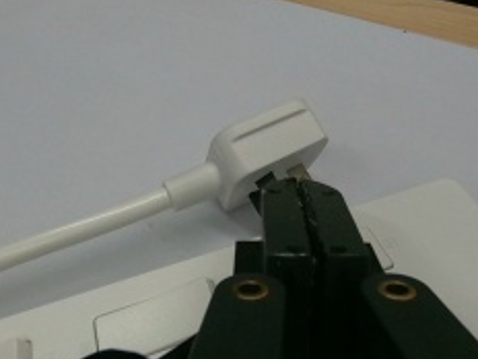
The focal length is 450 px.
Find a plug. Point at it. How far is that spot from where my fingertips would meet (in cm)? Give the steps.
Where the fingertips would meet: pixel (294, 215), depth ≈ 11.2 cm
Plug: pixel (277, 143), depth ≈ 13.5 cm
Ahead = object depth - fingertip depth = 13.5 - 11.2 = 2.3 cm
Right of the fingertips ≈ -0.3 cm
Down from the fingertips ≈ -2.0 cm
Straight-line distance = √(ahead² + right² + down²) = √(2.3² + (-0.3)² + (-2.0)²) = 3.1 cm
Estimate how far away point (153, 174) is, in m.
0.174
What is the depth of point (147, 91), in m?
0.213
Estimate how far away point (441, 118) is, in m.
0.192
